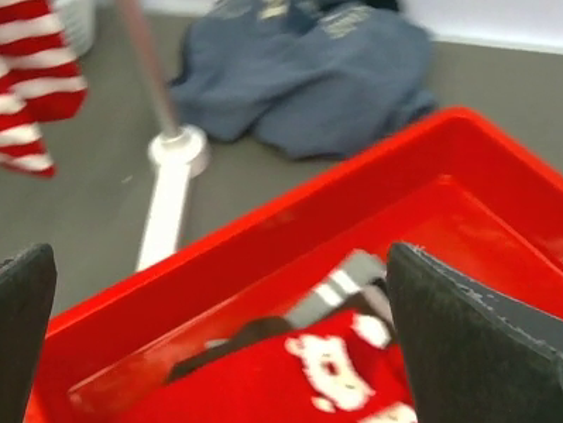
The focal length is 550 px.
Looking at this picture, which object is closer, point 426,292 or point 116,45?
point 426,292

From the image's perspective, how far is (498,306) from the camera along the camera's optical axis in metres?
0.104

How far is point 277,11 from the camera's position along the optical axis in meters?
0.616

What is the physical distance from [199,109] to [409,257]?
0.474m

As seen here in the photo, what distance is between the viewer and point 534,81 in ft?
2.115

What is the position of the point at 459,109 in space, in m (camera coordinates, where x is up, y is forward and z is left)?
(0.093, 0.509, -0.160)

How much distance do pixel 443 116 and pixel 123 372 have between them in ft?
1.154

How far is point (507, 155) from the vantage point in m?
0.482

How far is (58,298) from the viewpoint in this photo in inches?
19.23

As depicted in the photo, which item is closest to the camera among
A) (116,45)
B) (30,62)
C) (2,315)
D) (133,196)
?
(2,315)

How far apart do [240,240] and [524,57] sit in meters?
0.444

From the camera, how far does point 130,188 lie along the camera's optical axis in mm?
564

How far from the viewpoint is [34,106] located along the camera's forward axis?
0.448 m

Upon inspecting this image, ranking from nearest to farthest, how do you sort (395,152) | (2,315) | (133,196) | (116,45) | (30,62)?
1. (2,315)
2. (30,62)
3. (395,152)
4. (133,196)
5. (116,45)

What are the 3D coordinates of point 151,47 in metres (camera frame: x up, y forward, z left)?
(0.142, 0.461, 0.112)

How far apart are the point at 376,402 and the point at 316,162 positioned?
25.9 cm

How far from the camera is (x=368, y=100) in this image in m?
0.562

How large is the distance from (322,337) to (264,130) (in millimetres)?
235

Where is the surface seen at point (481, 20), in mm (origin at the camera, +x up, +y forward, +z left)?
(238, 693, -248)

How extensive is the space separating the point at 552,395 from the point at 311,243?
1.381 feet

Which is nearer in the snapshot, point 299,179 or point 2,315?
point 2,315

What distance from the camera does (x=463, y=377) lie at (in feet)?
0.350

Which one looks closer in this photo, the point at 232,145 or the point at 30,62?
the point at 30,62
